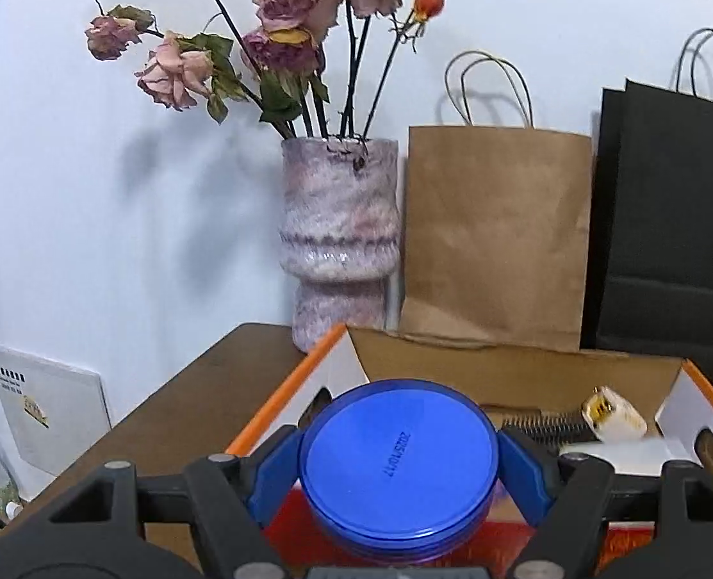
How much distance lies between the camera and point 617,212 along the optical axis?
1.352 feet

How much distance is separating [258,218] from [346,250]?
20.6 centimetres

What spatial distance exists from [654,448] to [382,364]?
0.841ft

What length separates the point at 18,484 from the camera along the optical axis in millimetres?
1052

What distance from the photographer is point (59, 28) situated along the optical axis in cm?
63.9

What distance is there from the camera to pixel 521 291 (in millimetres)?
490

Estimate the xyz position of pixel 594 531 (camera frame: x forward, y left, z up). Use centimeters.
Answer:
(6.5, -3.9, -4.0)

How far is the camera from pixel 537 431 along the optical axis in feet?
1.153

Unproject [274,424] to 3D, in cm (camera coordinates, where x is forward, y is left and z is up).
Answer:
(28.9, 5.3, -8.4)

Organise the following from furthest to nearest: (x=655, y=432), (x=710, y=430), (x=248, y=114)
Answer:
(x=248, y=114)
(x=655, y=432)
(x=710, y=430)

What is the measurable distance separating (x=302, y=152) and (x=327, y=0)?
0.517 ft

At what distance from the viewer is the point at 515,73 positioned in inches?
19.69

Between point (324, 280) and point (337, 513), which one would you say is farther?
point (324, 280)

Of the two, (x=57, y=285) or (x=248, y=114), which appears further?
(x=57, y=285)

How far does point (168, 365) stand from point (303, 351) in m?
0.326

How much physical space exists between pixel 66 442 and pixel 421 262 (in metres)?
0.885

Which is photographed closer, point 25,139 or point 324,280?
point 324,280

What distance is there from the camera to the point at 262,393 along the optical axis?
1.493 feet

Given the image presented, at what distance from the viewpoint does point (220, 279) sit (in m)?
0.677

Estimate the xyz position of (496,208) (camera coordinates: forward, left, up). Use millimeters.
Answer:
(490, -148, 88)

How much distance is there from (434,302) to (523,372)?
15.7cm

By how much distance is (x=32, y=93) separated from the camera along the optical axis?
27.10 inches

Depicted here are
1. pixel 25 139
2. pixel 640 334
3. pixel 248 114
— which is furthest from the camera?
pixel 25 139
